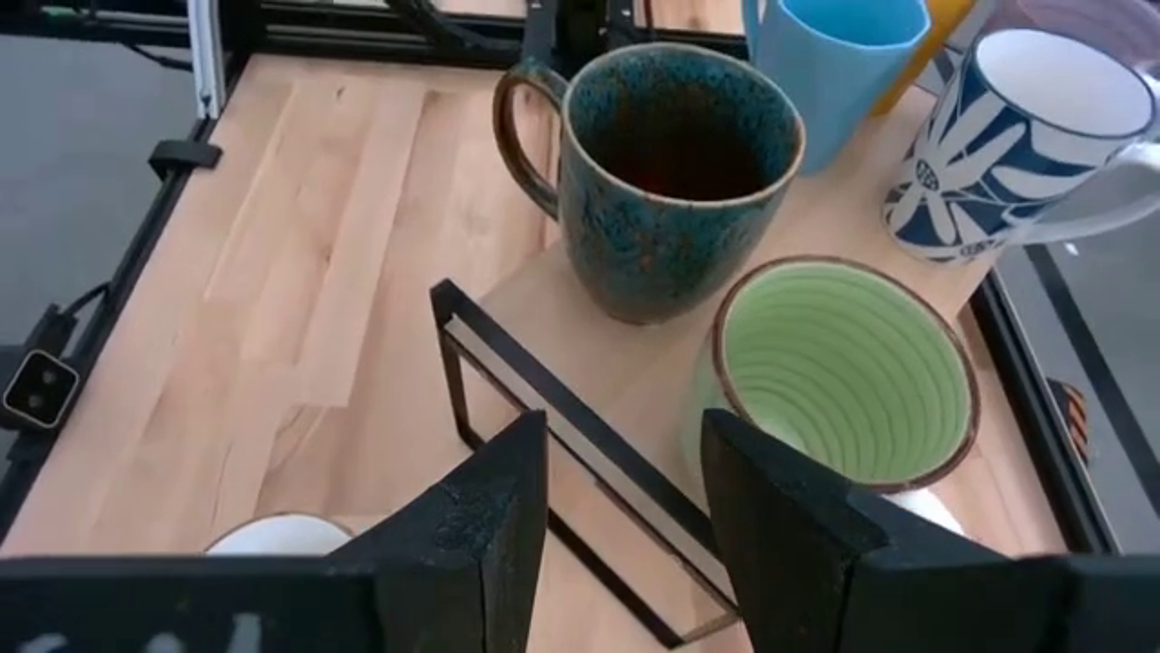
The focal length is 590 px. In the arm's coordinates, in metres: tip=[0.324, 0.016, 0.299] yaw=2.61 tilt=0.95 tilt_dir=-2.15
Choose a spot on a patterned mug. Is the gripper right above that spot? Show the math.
Patterned mug: pixel (1044, 109)
Spot straight below the gripper: (557, 634)
Error right in the picture ≈ 0.210 m
Error up in the picture ≈ 0.188 m
Picture right, in the arm's axes = (cos(yaw), sin(yaw)) = (cos(2.61), sin(2.61)) = (-0.862, 0.507)
Picture up, in the arm's axes = (-sin(yaw), cos(yaw)) = (-0.507, -0.862)
Move = error right × picture right + error up × picture up = 0.210 × (-0.862, 0.507) + 0.188 × (-0.507, -0.862) = (-0.276, -0.056) m
New position = tip + move = (0.324, 0.016) + (-0.276, -0.056) = (0.048, -0.040) m
Distance to move = √((-0.276)² + (-0.056)²) = 0.282 m
Lined up (within 0.02 m)? 0.282 ≥ 0.02, so no
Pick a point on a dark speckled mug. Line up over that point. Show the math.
Dark speckled mug: pixel (682, 136)
Spot straight below the gripper: (557, 634)
Error right in the picture ≈ 0.045 m
Error up in the picture ≈ 0.186 m
Picture right, in the arm's axes = (cos(yaw), sin(yaw)) = (cos(2.61), sin(2.61)) = (-0.862, 0.507)
Picture up, in the arm's axes = (-sin(yaw), cos(yaw)) = (-0.507, -0.862)
Move = error right × picture right + error up × picture up = 0.045 × (-0.862, 0.507) + 0.186 × (-0.507, -0.862) = (-0.133, -0.138) m
New position = tip + move = (0.324, 0.016) + (-0.133, -0.138) = (0.191, -0.122) m
Distance to move = √((-0.133)² + (-0.138)²) = 0.192 m
Lined up before moving (within 0.02 m)? 0.192 ≥ 0.02, so no
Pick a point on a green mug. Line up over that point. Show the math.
Green mug: pixel (831, 361)
Spot straight below the gripper: (557, 634)
Error right in the picture ≈ 0.098 m
Error up in the picture ≈ 0.074 m
Picture right, in the arm's axes = (cos(yaw), sin(yaw)) = (cos(2.61), sin(2.61)) = (-0.862, 0.507)
Picture up, in the arm's axes = (-sin(yaw), cos(yaw)) = (-0.507, -0.862)
Move = error right × picture right + error up × picture up = 0.098 × (-0.862, 0.507) + 0.074 × (-0.507, -0.862) = (-0.122, -0.014) m
New position = tip + move = (0.324, 0.016) + (-0.122, -0.014) = (0.202, 0.002) m
Distance to move = √((-0.122)² + (-0.014)²) = 0.123 m
Lined up before moving (within 0.02 m)? 0.123 ≥ 0.02, so no
